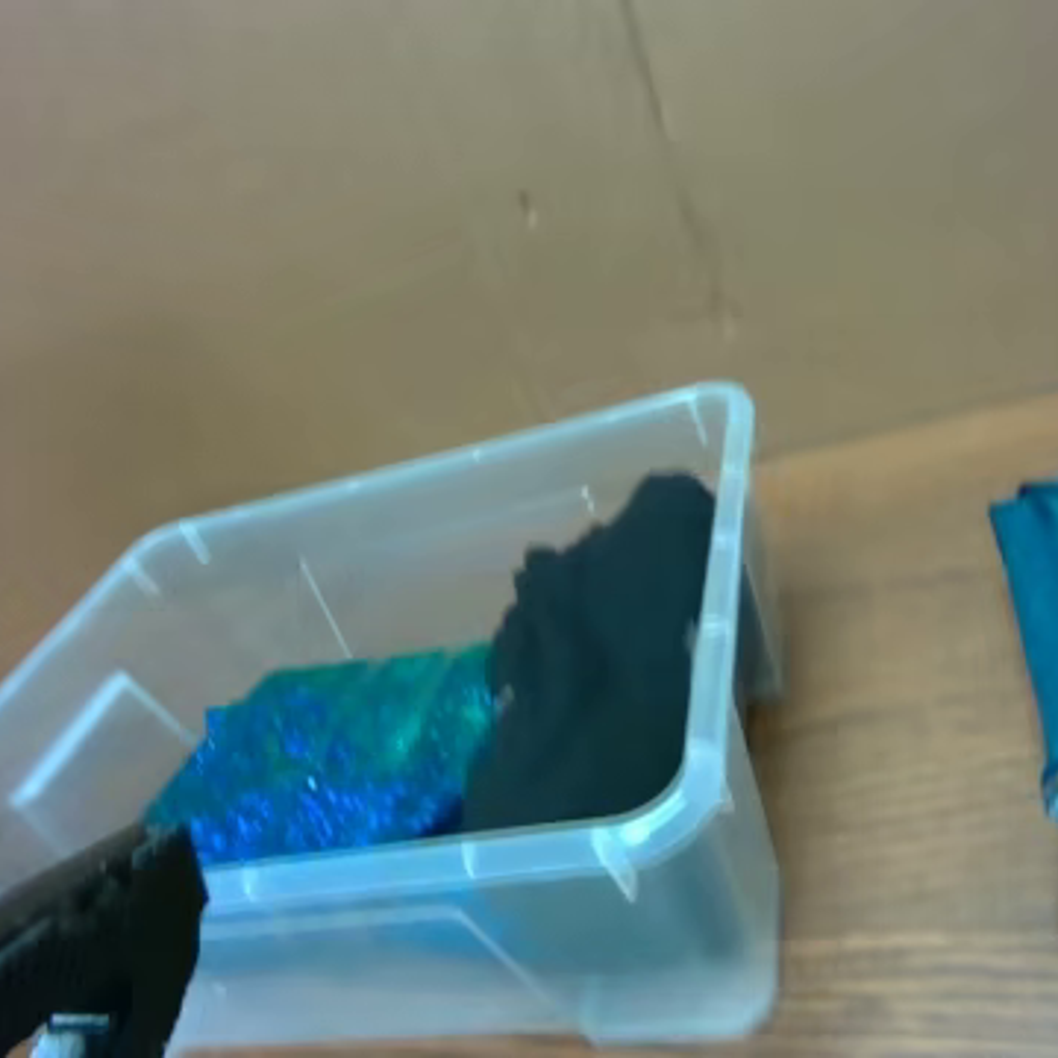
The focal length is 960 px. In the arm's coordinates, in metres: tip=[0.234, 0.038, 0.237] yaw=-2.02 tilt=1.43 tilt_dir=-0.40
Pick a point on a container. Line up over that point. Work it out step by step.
Container: at (586, 927)
Going straight down, the gripper lands: below the picture
Gap right in the picture ≈ -0.080 m
Gap up in the picture ≈ 0.121 m
Picture right, in the arm's axes = (cos(yaw), sin(yaw)) = (cos(-2.02), sin(-2.02)) = (-0.434, -0.901)
Picture up, in the arm's axes = (-sin(yaw), cos(yaw)) = (0.901, -0.434)
Move = gap right × picture right + gap up × picture up = -0.080 × (-0.434, -0.901) + 0.121 × (0.901, -0.434) = (0.144, 0.020) m
Target = tip + move = (0.234, 0.038) + (0.144, 0.020) = (0.378, 0.058) m
Distance to move = √(0.144² + 0.020²) = 0.145 m
Lined up to begin with (within 0.02 m)? 0.145 ≥ 0.02, so no
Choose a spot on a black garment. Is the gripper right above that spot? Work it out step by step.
Black garment: at (586, 671)
Going straight down, the gripper lands: below the picture
Gap right in the picture ≈ -0.088 m
Gap up in the picture ≈ 0.247 m
Picture right, in the arm's axes = (cos(yaw), sin(yaw)) = (cos(-2.02), sin(-2.02)) = (-0.434, -0.901)
Picture up, in the arm's axes = (-sin(yaw), cos(yaw)) = (0.901, -0.434)
Move = gap right × picture right + gap up × picture up = -0.088 × (-0.434, -0.901) + 0.247 × (0.901, -0.434) = (0.261, -0.028) m
Target = tip + move = (0.234, 0.038) + (0.261, -0.028) = (0.495, 0.010) m
Distance to move = √(0.261² + (-0.028)²) = 0.262 m
Lined up (within 0.02 m)? 0.262 ≥ 0.02, so no
